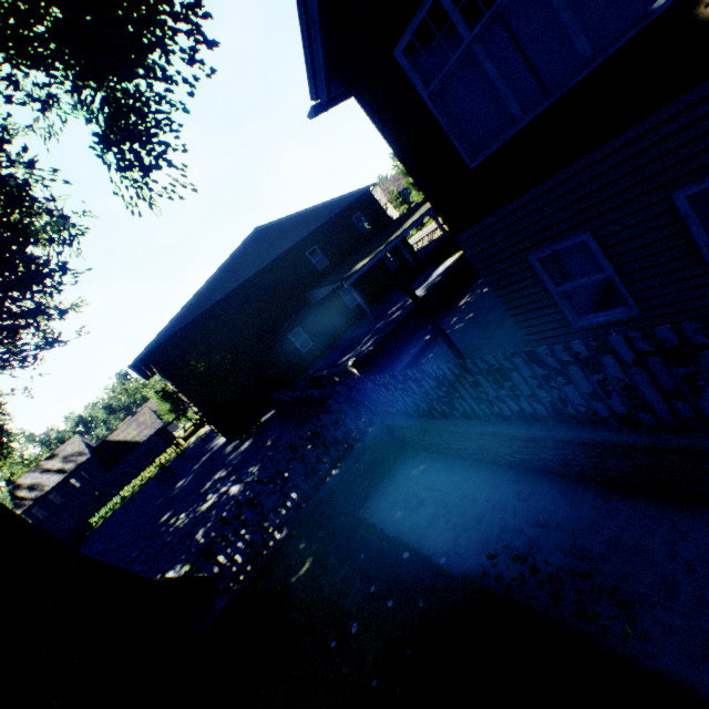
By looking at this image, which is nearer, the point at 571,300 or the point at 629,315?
the point at 629,315

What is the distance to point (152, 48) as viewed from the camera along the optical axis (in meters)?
10.2

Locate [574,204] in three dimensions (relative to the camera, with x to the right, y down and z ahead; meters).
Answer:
(3.16, -2.16, 5.10)

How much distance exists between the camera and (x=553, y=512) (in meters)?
4.96

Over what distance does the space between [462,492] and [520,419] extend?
6.53ft

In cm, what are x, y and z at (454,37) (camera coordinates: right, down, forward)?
(209, -663, 740)

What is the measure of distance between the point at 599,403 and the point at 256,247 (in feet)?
75.1

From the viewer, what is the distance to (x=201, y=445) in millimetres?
30328

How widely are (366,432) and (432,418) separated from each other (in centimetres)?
213

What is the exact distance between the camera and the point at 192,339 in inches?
829

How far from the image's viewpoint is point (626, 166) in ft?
14.5

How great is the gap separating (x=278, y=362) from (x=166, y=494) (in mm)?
10677

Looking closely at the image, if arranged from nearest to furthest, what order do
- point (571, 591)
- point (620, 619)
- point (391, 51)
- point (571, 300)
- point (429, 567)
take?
1. point (620, 619)
2. point (571, 591)
3. point (429, 567)
4. point (391, 51)
5. point (571, 300)

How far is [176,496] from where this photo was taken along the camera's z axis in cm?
1923

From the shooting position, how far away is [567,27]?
3986 mm

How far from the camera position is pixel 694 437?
136 inches

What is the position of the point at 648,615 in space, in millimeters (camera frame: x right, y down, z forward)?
(2859, 2536, 3445)

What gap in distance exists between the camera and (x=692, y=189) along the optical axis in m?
4.14

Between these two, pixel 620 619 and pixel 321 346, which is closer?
pixel 620 619

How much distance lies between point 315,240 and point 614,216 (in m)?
22.4

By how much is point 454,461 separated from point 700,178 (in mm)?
5656

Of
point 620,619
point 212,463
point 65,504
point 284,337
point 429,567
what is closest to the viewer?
point 620,619

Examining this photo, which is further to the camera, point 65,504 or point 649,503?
point 65,504
